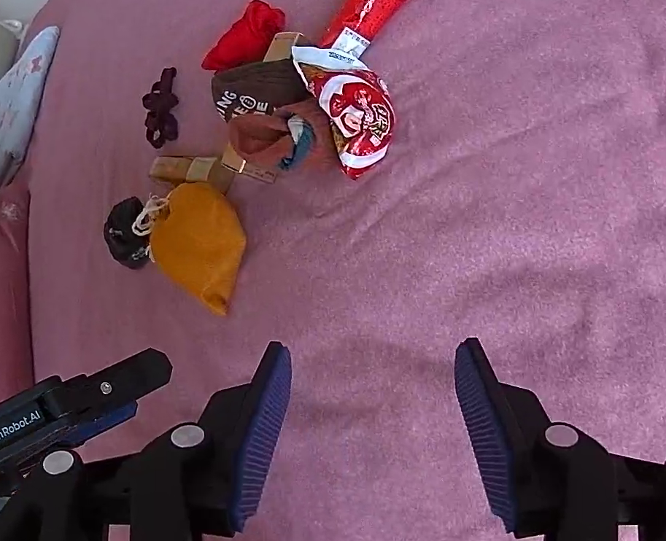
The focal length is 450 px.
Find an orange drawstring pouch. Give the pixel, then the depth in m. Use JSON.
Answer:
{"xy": [198, 246], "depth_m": 0.344}

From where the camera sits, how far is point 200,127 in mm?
442

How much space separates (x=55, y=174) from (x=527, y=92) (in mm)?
784

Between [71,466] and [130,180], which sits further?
[130,180]

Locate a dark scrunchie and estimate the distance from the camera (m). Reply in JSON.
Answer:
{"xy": [160, 107], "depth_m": 0.475}

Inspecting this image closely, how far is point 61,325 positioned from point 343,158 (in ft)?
1.80

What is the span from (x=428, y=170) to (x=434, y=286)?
0.245ft

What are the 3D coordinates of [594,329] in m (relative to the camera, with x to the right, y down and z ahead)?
(0.136, 0.034, 0.205)

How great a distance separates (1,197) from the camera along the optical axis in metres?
0.73

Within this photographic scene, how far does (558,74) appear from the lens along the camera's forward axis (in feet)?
0.76

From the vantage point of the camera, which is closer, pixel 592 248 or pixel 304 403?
pixel 592 248

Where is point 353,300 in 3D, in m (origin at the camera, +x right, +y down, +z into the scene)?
(0.014, 0.020, 0.300)

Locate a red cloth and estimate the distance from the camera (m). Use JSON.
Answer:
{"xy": [246, 34], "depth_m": 0.374}

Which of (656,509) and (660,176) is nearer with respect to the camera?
(656,509)

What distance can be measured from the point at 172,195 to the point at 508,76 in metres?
0.27

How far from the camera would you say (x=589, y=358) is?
0.20 m

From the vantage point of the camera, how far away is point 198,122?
0.45 metres

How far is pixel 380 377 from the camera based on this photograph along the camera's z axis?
11.00 inches

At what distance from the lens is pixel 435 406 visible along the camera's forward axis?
0.831ft

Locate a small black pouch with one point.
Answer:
[125, 231]

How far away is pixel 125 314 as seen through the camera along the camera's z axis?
1.574 feet
